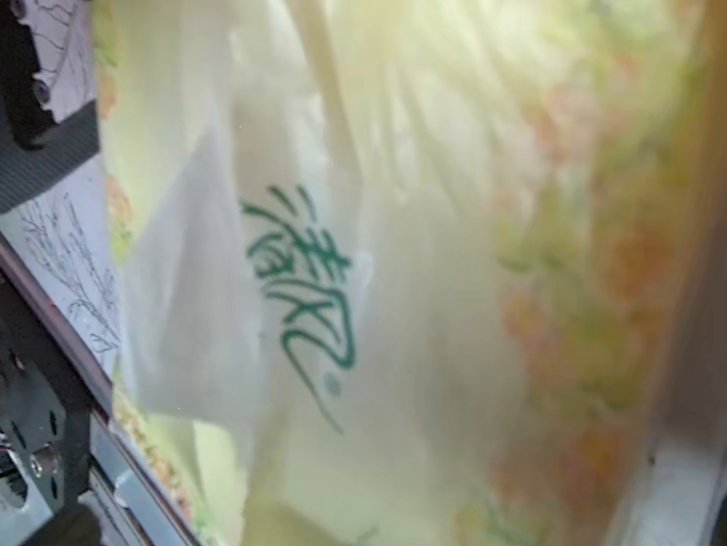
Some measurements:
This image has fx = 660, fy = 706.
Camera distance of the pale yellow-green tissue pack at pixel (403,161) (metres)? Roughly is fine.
0.07

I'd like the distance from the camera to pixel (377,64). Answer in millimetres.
66

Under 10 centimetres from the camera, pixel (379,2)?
Yep

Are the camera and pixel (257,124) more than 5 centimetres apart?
Yep

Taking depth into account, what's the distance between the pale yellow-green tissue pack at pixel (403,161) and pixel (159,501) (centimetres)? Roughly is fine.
22

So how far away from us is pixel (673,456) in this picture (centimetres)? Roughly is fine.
10

